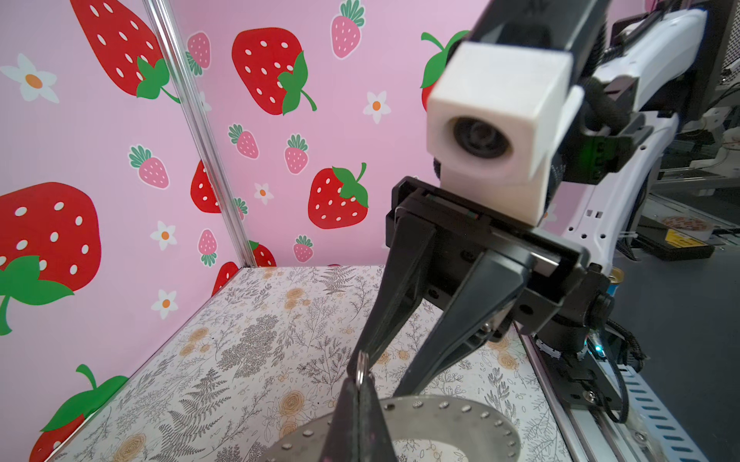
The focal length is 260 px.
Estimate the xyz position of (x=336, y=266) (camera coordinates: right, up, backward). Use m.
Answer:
(-0.066, -0.065, -0.737)

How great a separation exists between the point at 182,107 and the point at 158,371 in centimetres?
58.1

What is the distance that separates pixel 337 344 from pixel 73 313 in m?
0.459

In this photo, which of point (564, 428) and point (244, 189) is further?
point (244, 189)

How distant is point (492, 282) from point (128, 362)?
69.7 centimetres

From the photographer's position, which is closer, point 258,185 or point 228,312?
point 228,312

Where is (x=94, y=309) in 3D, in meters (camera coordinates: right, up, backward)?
(-0.485, -0.114, -0.472)

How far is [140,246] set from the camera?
1.819 ft

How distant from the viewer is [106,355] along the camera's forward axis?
486 mm

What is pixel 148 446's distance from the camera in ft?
1.251

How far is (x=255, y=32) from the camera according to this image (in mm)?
580

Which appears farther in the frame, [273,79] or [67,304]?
[273,79]

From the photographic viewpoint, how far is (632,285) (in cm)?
50.4

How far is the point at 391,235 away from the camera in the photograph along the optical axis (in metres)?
0.171

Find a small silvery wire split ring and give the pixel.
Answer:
(362, 366)

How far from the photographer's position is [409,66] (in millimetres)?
546

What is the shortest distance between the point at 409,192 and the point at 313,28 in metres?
0.573

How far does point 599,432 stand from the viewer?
322mm
